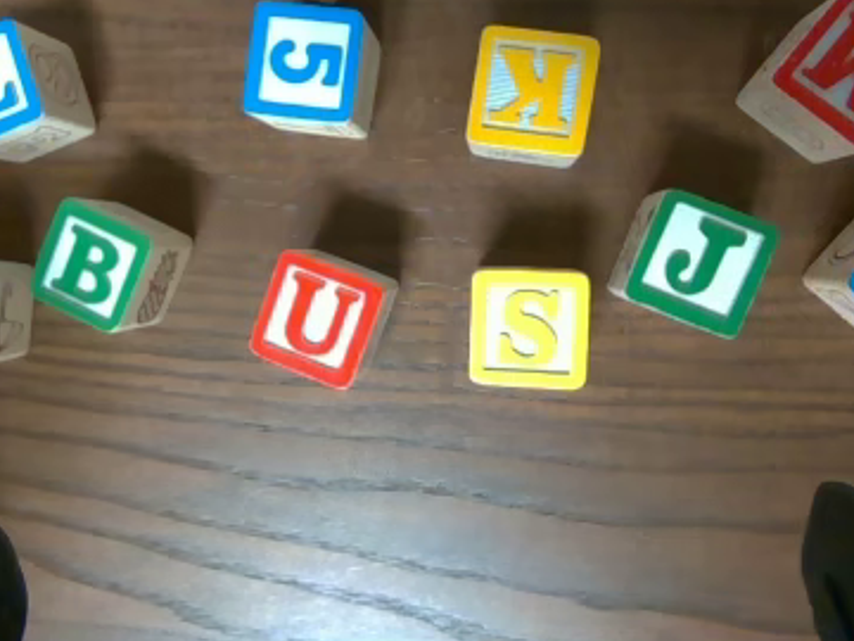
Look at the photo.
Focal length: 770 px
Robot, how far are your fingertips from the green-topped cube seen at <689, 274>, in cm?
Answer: 12.9
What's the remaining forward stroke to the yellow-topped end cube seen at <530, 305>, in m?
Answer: 0.107
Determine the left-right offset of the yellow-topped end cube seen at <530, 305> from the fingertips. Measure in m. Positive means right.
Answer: +0.036
